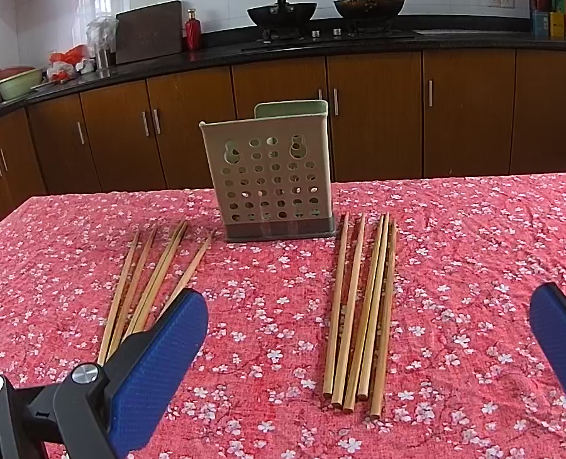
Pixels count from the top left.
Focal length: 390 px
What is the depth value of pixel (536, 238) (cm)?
About 35.8cm
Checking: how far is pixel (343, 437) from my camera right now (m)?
About 0.221m
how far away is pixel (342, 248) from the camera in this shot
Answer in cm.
About 39.6cm
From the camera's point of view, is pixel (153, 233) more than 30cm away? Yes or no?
Yes
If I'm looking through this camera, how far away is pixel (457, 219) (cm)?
About 42.2cm
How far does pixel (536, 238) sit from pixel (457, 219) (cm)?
About 9.7cm
